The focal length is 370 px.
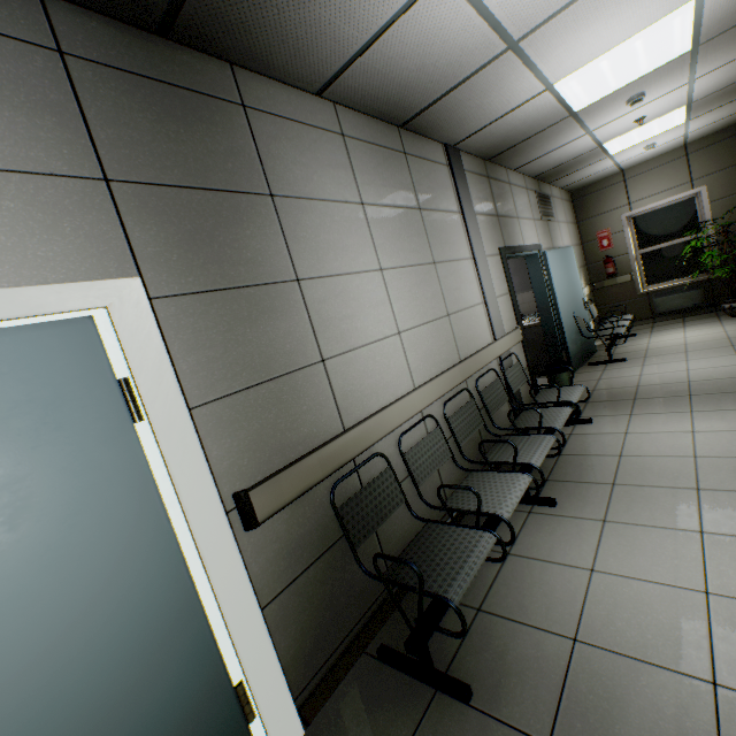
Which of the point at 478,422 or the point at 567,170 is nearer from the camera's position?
the point at 478,422

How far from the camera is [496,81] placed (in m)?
2.91

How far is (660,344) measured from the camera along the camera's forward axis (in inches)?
247

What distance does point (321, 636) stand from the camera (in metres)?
1.91

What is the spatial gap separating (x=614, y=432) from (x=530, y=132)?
3.41 m

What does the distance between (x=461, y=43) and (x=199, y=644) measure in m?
3.54

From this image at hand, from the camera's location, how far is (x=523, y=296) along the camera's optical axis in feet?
31.4

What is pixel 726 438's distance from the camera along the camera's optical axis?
3053 mm

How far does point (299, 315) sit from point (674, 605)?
95.2 inches

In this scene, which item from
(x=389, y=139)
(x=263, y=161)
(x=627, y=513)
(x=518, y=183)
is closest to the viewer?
(x=263, y=161)

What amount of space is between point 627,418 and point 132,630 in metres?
4.50

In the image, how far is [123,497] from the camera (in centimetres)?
135

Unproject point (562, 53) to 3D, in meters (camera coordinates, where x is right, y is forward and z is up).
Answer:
(1.49, 2.80, 2.40)

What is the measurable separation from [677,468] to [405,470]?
2.15 m

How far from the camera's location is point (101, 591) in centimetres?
127

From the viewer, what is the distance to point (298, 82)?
2268 millimetres

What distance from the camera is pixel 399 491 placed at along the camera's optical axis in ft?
7.77

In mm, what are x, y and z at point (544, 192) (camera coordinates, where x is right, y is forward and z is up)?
(3199, 6668, 3178)

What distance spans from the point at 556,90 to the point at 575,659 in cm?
431

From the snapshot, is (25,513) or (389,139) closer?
(25,513)

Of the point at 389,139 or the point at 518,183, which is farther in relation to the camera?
the point at 518,183

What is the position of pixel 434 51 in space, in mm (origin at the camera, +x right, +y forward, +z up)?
(423, 2352, 2025)

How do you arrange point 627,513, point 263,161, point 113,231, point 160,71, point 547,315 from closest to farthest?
point 113,231, point 160,71, point 263,161, point 627,513, point 547,315
